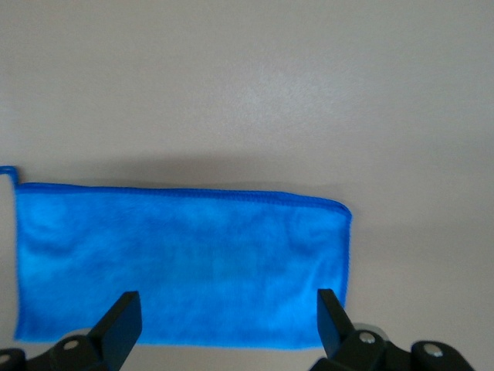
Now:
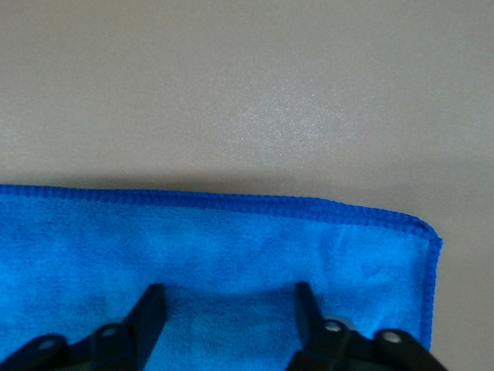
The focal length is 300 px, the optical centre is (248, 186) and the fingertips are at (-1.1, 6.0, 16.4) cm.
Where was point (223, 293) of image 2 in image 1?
[229, 246]
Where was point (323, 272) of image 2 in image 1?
[286, 234]
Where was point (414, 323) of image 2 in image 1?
[340, 263]
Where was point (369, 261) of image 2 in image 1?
[313, 227]
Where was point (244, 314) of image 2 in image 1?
[241, 258]
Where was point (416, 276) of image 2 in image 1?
[340, 236]
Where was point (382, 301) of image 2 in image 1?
[321, 250]
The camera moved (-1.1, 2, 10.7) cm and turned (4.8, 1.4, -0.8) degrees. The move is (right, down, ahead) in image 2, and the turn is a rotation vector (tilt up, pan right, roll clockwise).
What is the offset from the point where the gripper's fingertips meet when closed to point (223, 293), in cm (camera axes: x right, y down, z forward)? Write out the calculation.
Same point in image 1: (229, 246)
Lens distortion: small
Corrected for the turn = (229, 246) rotated by (-4.8, -1.4, 0.8) degrees = (220, 272)
Shift in y = 272 - 293 = -21 px
Pixels from centre = 272 - 186 = 86 px
Depth = (focal length · move down - pixels from centre · move ahead) / shift = (300 · 2 - 86 · 10.7) / (-21) = (600 - 920.2) / (-21) = -320.2 / (-21) = 15.2 cm
Right of the camera = (x - centre x) · depth / focal length = (223 - 248) · 15.2 / 300 = -1.3 cm
Down from the camera = (y - centre y) · depth / focal length = (293 - 186) · 15.2 / 300 = 5.4 cm
Offset = (right, down, depth) - fingertips = (-1.3, 5.4, 15.2) - (-1.1, 6.0, 16.4) = (-0.2, -0.6, -1.2) cm
Between the fingers? yes
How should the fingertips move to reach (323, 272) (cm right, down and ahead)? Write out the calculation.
Same point in image 1: (286, 234)
Lens distortion: small
Corrected for the turn = (286, 234) rotated by (-4.8, -1.4, 0.8) degrees = (278, 261)
Shift in x = 278 - 323 = -45 px
Pixels from centre = 278 - 248 = 30 px
Depth = (focal length · move right - pixels from centre · move ahead) / shift = (300 · (-1.1) - 30 · 10.7) / (-45) = (-330 - 321) / (-45) = -651 / (-45) = 14.5 cm
Right of the camera = (x - centre x) · depth / focal length = (323 - 248) · 14.5 / 300 = 3.6 cm
Down from the camera = (y - centre y) · depth / focal length = (272 - 186) · 14.5 / 300 = 4.2 cm
Offset = (right, down, depth) - fingertips = (3.6, 4.2, 14.5) - (-1.1, 6.0, 16.4) = (4.7, -1.8, -1.9) cm
Between the fingers? no
